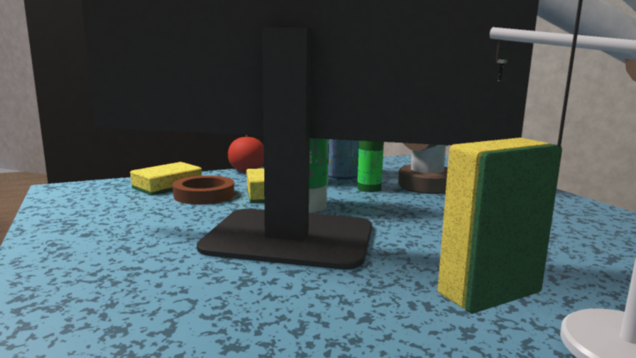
[INFO] the bottle at (370, 166) rearward offset from the monitor at (307, 92): 0.294 m
[INFO] nearer to lens (the spot at (294, 219) / the sponge at (162, 177)): the spot at (294, 219)
[INFO] the spot at (437, 184) camera range: 0.884 m
[INFO] spatial distance the bottle at (370, 166) to the monitor at (307, 92): 0.324 m
[INFO] the spot at (217, 192) camera depth: 0.811 m
